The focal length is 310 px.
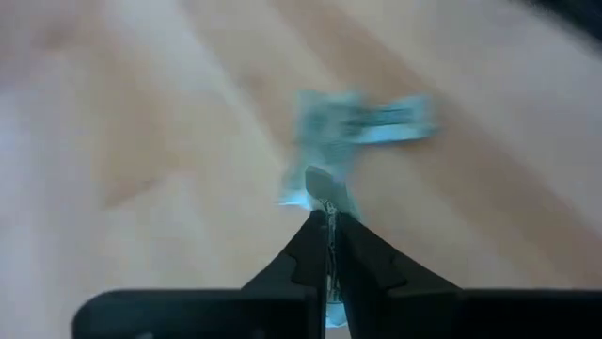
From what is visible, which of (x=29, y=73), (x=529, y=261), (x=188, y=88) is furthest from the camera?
(x=29, y=73)

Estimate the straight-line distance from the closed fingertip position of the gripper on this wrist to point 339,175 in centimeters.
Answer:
3.1

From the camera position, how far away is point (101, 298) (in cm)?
3.5

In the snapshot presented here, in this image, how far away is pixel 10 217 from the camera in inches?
6.24

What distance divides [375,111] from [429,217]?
2.00 inches

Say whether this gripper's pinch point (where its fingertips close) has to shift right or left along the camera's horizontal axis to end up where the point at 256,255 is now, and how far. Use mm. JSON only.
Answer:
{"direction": "left", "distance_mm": 30}

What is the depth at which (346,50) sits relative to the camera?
0.158m

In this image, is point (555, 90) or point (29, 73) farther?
point (29, 73)

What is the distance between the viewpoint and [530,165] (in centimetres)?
12.4

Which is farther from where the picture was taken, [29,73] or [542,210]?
[29,73]

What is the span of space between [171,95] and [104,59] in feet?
0.196

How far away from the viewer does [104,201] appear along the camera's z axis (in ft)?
0.500

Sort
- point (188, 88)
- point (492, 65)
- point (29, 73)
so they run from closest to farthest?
point (492, 65) < point (188, 88) < point (29, 73)

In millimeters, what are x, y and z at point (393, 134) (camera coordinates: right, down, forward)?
(38, -16, 129)

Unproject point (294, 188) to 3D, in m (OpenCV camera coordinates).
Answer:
(-0.004, 0.007, 0.134)

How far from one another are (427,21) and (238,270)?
0.153 metres

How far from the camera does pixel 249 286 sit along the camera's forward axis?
2.38 inches

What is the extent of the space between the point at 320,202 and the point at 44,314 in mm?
136

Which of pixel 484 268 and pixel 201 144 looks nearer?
pixel 484 268

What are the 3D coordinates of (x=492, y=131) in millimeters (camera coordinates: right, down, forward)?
(82, -18, 131)

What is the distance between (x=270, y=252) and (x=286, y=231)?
11 millimetres

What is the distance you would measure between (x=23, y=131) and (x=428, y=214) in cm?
22.6

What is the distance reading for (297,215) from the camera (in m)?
0.133

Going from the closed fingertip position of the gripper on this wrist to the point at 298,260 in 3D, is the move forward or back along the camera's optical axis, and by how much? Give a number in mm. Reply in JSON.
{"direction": "back", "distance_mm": 40}

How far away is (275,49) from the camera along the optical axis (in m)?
0.166

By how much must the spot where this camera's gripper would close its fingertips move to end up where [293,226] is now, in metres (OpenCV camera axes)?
(-0.015, 0.004, 0.022)

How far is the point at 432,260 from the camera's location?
4.65 inches
